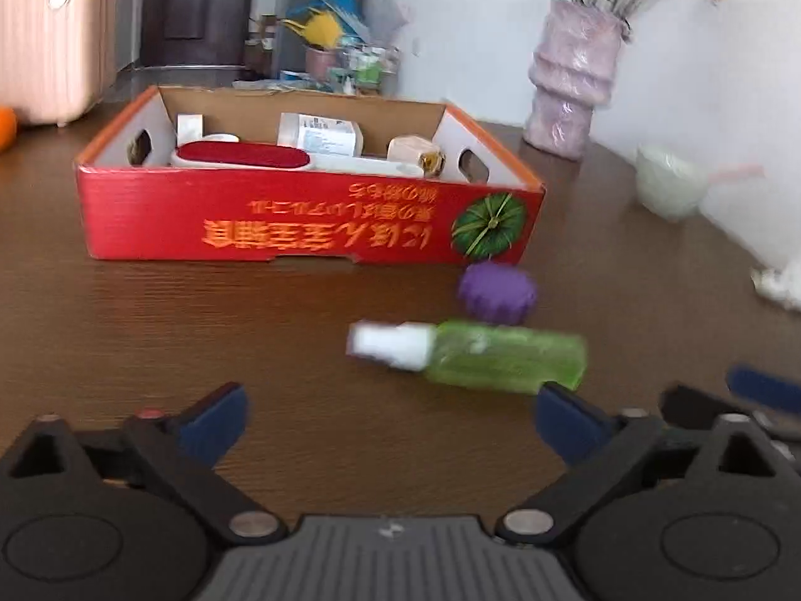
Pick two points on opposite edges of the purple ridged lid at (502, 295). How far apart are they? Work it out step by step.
Actual size ≈ 5.3 cm
Edge pixels: (459, 281), (533, 306)
Size in the image = sqrt((533 - 459)^2 + (306 - 281)^2) = 78 px
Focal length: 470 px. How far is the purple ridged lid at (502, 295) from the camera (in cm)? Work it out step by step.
Distance = focal length * actual size / size in the image = 470 * 5.3 / 78 = 31.9 cm
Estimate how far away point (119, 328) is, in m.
0.236
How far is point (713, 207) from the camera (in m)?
0.610
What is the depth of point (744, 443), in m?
0.072
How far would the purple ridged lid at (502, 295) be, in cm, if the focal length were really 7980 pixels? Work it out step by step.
Distance = focal length * actual size / size in the image = 7980 * 5.3 / 78 = 542.2 cm
